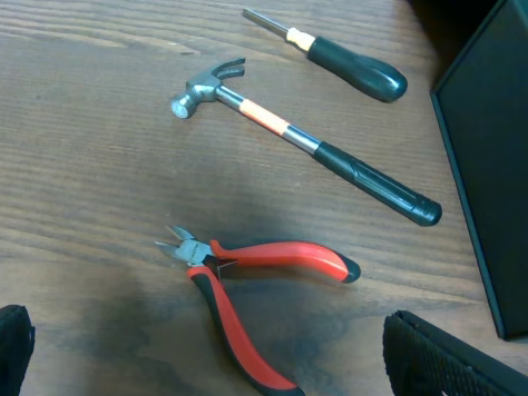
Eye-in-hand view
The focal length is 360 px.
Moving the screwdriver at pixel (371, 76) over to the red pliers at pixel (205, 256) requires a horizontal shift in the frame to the left.
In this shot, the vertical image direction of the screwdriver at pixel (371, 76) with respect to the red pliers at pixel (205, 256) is up.
